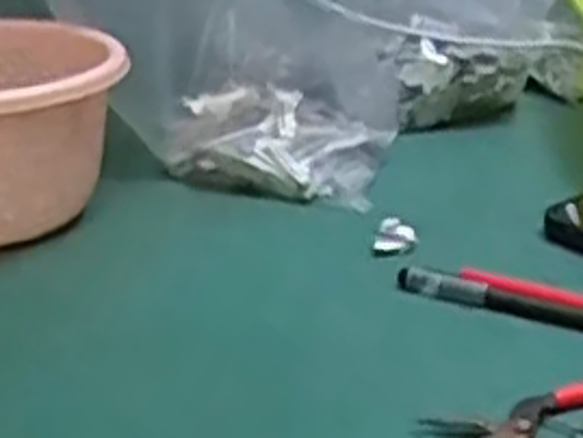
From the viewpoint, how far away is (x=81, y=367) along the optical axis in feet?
1.666

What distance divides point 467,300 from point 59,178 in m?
0.214

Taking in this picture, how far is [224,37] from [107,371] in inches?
13.46

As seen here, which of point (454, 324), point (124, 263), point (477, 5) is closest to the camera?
point (454, 324)

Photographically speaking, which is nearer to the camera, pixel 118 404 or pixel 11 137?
pixel 118 404

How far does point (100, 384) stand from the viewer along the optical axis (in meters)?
0.491

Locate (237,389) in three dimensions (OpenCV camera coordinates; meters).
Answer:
(-0.021, 0.067, 0.479)

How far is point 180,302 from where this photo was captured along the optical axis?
0.549 meters

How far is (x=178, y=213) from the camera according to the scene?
66.3cm

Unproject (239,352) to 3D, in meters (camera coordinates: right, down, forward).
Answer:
(-0.021, 0.055, 0.501)

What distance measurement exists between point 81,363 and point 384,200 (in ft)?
0.757

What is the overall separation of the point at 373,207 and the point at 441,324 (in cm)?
13.9

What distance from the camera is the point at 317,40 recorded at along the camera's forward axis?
2.542 ft

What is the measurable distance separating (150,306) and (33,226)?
110 mm

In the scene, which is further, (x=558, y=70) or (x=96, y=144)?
(x=558, y=70)

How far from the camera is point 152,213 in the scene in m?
0.662

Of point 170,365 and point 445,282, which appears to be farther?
point 445,282

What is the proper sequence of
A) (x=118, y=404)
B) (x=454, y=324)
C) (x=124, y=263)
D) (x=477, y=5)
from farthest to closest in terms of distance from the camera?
(x=477, y=5)
(x=124, y=263)
(x=454, y=324)
(x=118, y=404)

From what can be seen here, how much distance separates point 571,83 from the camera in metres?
0.846

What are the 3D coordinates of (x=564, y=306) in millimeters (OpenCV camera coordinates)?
(123, 39, 543)

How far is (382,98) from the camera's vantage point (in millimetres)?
772

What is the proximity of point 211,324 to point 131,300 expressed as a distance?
0.184 feet

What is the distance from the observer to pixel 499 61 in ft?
2.555
